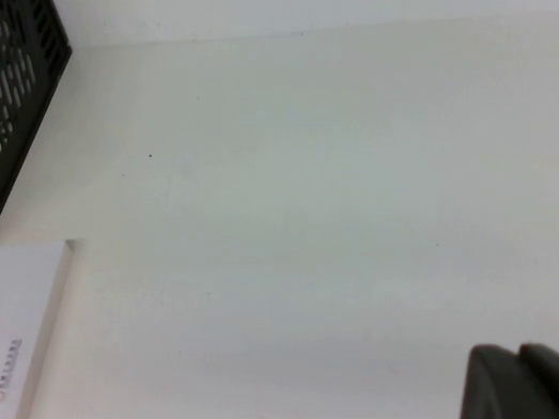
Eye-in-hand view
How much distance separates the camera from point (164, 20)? 0.57 m
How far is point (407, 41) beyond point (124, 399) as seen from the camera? 0.20 m
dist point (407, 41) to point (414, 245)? 0.22 m
